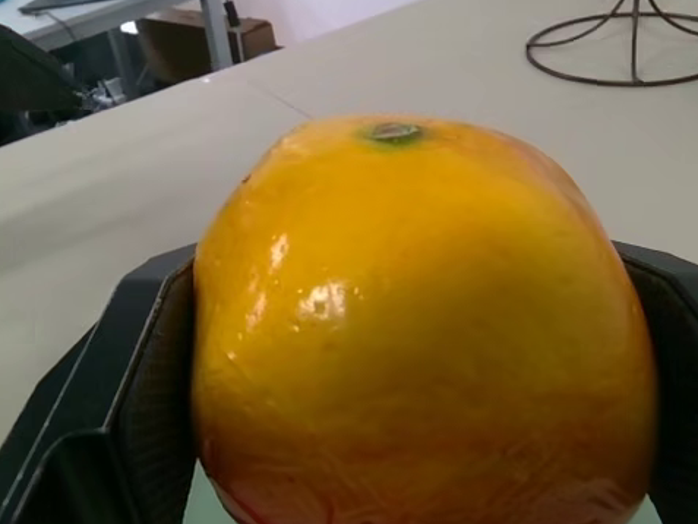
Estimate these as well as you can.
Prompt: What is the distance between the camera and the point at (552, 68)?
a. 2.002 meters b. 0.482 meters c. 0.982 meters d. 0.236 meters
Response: b

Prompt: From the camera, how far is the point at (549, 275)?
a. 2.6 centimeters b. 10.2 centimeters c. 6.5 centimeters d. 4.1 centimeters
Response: c

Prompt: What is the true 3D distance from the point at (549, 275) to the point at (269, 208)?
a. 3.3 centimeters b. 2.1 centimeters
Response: a

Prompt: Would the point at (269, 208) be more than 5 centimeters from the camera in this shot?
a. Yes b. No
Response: a

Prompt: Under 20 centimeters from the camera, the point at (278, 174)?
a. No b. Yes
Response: b

